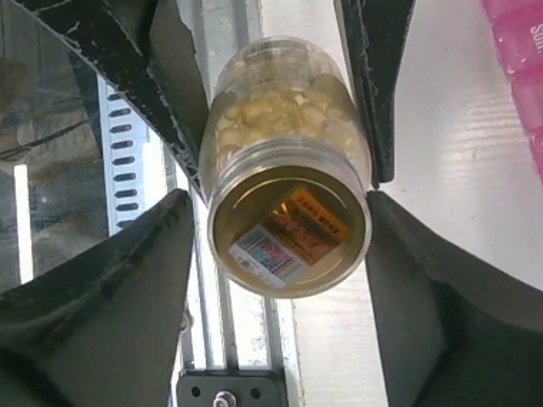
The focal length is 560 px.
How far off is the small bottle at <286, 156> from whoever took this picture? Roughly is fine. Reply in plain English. It's about 13 cm away.
